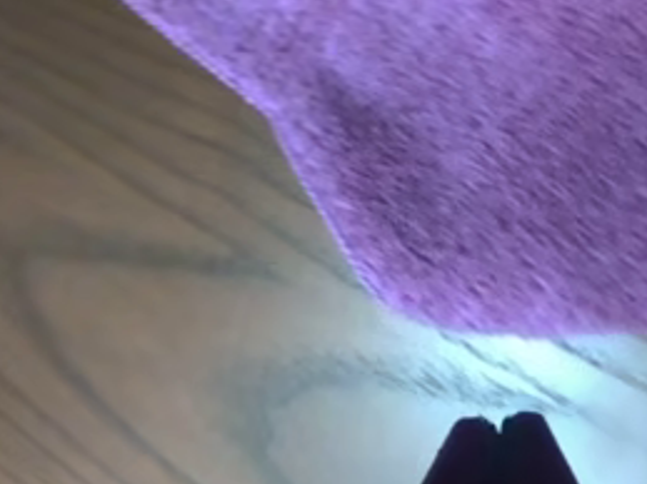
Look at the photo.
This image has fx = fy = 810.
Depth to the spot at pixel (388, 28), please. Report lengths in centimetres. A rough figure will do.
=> approximately 17 centimetres
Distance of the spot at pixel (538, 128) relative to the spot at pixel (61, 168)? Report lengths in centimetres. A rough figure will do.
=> approximately 15 centimetres
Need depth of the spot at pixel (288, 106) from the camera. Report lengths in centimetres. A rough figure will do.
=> approximately 19 centimetres
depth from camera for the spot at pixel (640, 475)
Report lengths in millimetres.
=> approximately 162 millimetres
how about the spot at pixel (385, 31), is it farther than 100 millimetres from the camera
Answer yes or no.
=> yes
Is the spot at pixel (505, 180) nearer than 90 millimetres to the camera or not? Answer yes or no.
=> no
